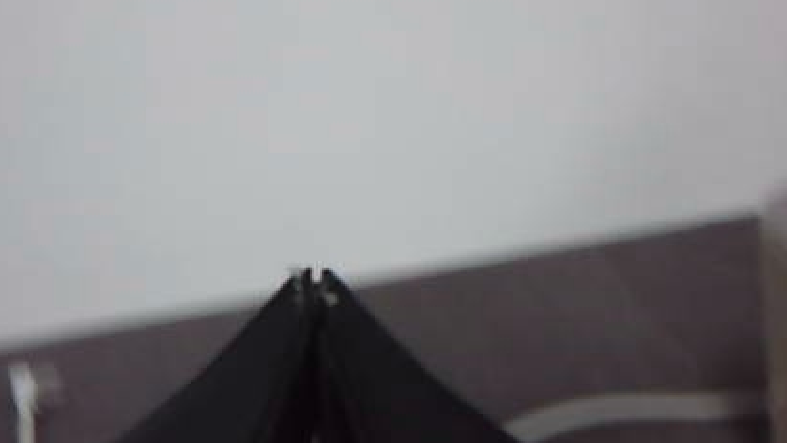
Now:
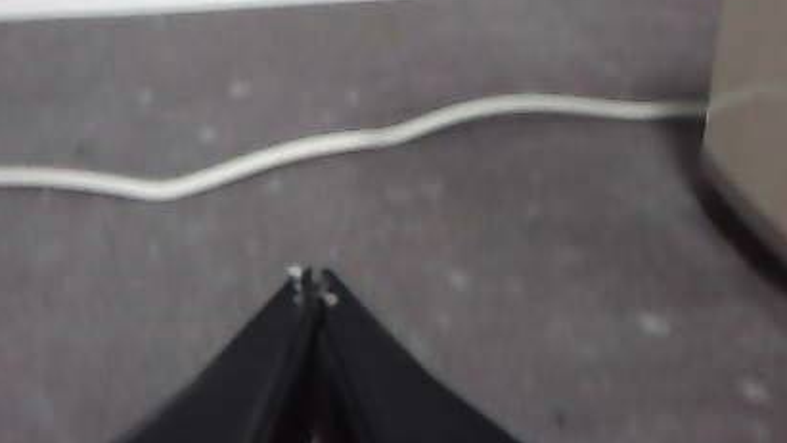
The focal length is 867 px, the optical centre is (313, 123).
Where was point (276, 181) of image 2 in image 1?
out of view
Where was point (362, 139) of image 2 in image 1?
out of view
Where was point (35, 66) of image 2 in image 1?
[134, 388]
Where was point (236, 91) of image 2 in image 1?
hidden
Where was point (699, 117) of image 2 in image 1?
[765, 417]
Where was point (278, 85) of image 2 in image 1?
hidden
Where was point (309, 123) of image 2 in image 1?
out of view
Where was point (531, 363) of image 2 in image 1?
out of view
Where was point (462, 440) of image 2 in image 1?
on the gripper
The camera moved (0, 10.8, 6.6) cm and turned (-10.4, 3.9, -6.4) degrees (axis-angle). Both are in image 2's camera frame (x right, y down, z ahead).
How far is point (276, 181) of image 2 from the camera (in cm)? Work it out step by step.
In image 1: out of view, so can't triangulate
Estimated depth ≈ 47.5 cm
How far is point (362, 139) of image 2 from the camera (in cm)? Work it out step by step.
In image 1: out of view, so can't triangulate
Estimated depth ≈ 50.9 cm
